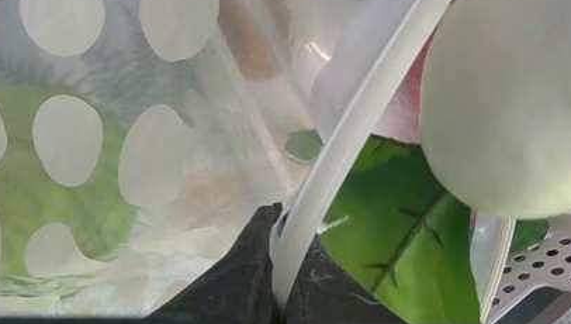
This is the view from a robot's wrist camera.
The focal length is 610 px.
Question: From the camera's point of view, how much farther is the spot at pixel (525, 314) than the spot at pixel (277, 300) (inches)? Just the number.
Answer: 12.2

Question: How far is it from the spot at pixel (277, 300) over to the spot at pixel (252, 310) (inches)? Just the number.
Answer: 0.4

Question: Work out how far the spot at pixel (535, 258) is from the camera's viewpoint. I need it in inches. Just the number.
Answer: 16.5

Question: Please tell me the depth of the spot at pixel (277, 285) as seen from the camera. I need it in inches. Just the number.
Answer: 3.8

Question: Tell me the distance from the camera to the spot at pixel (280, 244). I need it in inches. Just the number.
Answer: 4.4

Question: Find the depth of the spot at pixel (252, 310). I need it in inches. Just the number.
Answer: 3.3

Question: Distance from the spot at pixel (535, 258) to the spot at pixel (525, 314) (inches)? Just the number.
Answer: 1.6

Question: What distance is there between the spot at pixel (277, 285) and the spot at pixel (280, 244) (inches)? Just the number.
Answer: 0.6

